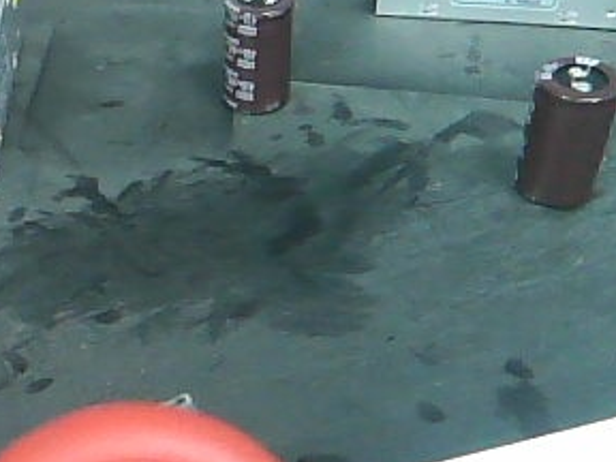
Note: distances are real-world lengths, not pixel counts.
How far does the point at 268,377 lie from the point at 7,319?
0.10 meters

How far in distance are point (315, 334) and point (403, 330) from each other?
31mm

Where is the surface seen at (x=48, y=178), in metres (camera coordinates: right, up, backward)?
(-0.109, 0.023, -0.438)

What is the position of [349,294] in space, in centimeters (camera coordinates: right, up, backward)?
(1.5, -2.3, -39.4)

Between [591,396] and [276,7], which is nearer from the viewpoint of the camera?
[591,396]

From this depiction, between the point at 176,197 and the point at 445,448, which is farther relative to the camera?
the point at 176,197

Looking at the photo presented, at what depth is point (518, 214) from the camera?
434mm

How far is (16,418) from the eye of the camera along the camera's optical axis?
34.0 centimetres

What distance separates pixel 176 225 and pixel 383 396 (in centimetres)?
11.4

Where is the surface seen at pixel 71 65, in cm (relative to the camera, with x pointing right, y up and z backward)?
(-11.5, 8.2, -50.9)

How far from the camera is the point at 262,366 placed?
364 millimetres

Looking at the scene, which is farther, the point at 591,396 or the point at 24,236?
the point at 24,236

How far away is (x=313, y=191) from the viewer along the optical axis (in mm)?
440

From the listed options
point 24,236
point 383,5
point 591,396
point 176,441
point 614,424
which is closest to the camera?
point 176,441

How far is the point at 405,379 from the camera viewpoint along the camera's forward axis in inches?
14.33

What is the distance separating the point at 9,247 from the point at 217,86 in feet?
0.46

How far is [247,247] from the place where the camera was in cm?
41.1

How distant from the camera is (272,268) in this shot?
1.323ft

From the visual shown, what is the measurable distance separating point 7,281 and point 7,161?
0.08m

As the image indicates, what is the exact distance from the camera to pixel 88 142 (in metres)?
0.46

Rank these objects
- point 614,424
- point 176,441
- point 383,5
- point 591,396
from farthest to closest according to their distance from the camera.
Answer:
point 383,5 > point 591,396 > point 614,424 > point 176,441

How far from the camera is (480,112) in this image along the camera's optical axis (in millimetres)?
489

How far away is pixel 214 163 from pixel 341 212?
0.198 feet
